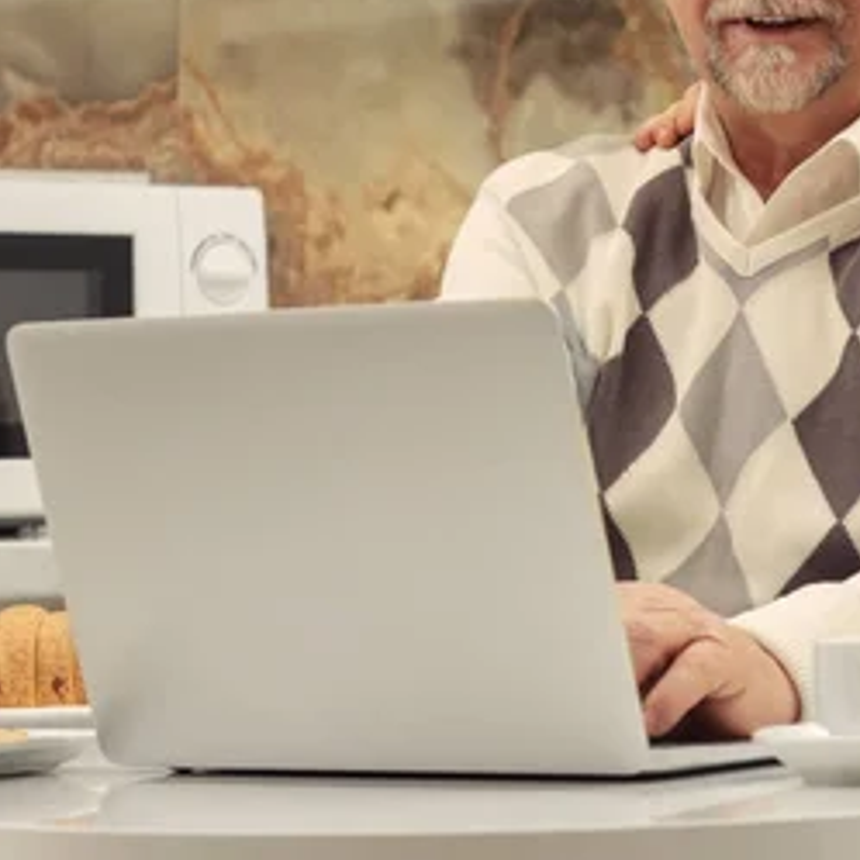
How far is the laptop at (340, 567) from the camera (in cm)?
127.7
